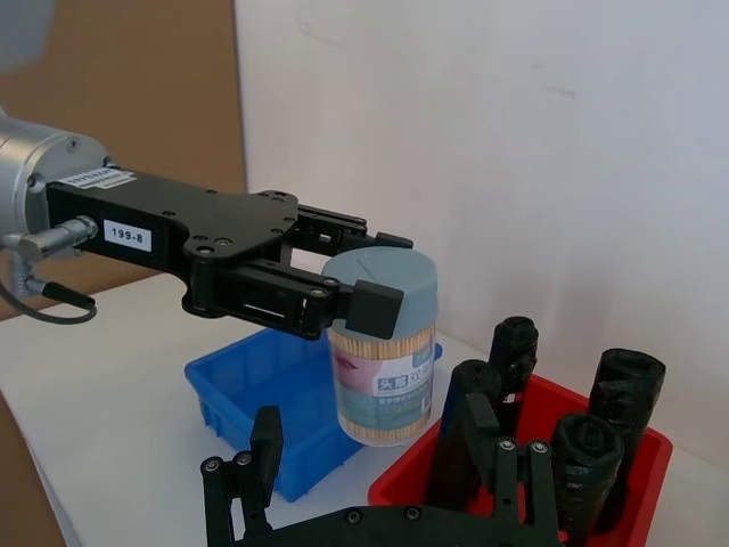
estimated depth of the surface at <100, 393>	52.9 cm.
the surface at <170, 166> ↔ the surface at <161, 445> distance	48.8 cm.
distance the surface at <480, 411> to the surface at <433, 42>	51.0 cm.
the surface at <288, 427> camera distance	49.8 cm.
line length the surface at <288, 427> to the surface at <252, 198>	35.4 cm.
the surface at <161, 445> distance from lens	46.6 cm.
